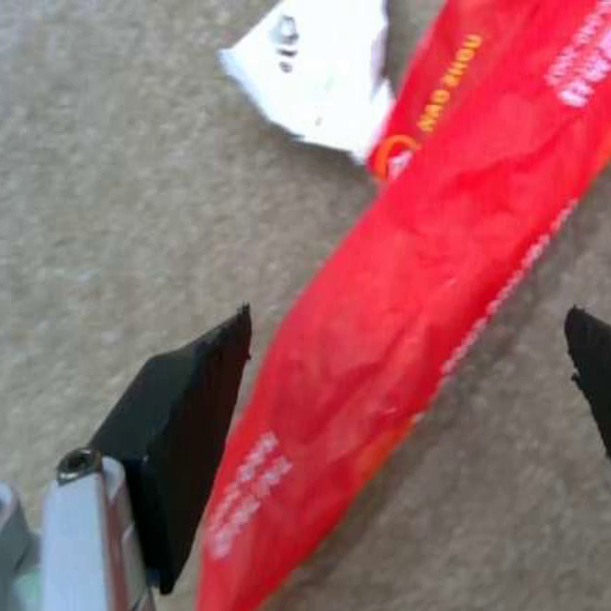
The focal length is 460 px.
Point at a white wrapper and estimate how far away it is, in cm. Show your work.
Pixel: (306, 64)
Edge pixels: (237, 81), (387, 81)
Span in the image = 387 - 237 = 150 px
True span ≈ 6.3 cm
Depth = focal length · true span / span in the image = 460 · 6.3 / 150 = 19.3 cm
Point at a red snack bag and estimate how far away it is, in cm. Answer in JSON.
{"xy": [400, 301], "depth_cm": 14.4}
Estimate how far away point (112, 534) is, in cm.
7.0
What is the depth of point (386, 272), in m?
0.146
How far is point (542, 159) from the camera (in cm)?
14.3
